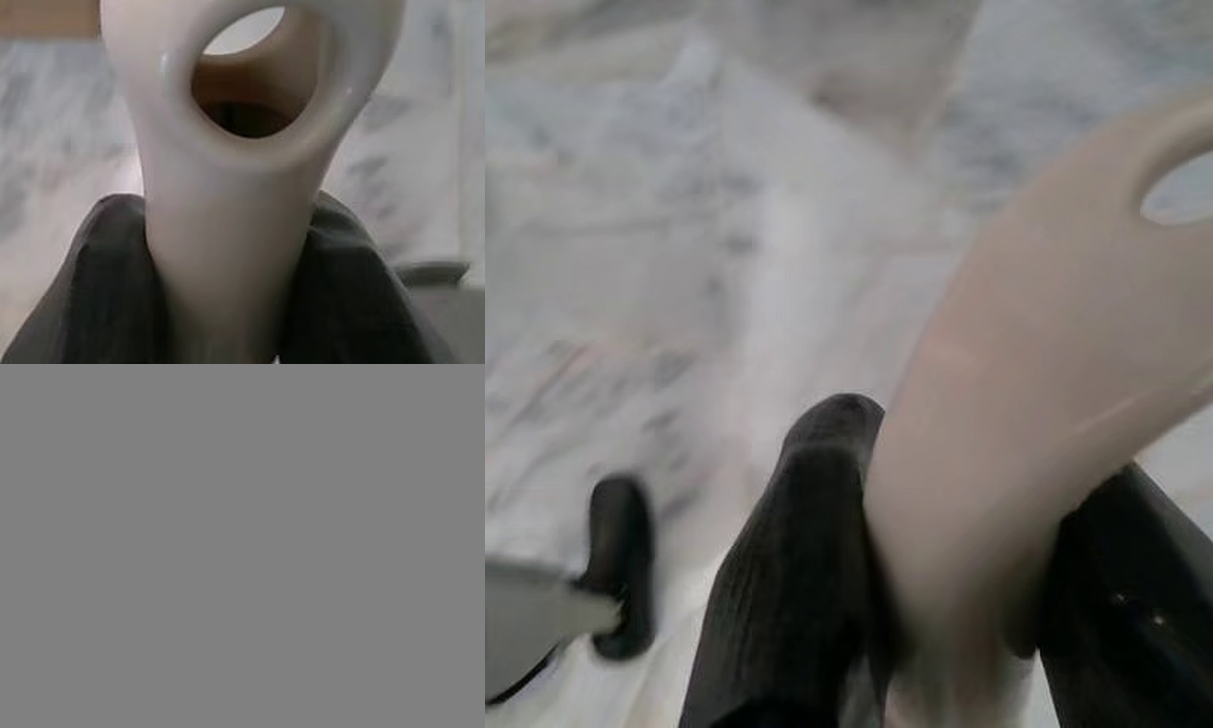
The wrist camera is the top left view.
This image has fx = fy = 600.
Q1. Can you tell how far the surface at 37,38 is from the camera? Use cm. A rough figure will do.
A1. 65 centimetres

Q2. Seen from the camera, which is farther off, the surface at 335,274 or the surface at 61,168?
A2. the surface at 61,168

Q3. Estimate how far the surface at 37,38 lies from the surface at 304,67 in the physical scene. Use cm. A rough figure will do.
A3. 65 centimetres

Q4. How far is the surface at 279,108 from me, looking through this camera? Use cm. A rough figure will do.
A4. 6 centimetres

Q5. Estimate how far from the lens the surface at 320,171 is. Use cm. A rough figure will do.
A5. 7 centimetres

Q6. what is distance of the surface at 304,67 to the camera
Use cm. A rough figure will do.
A6. 7 centimetres

Q7. Depth estimate for the surface at 202,304, please. Use cm. A rough figure will do.
A7. 7 centimetres

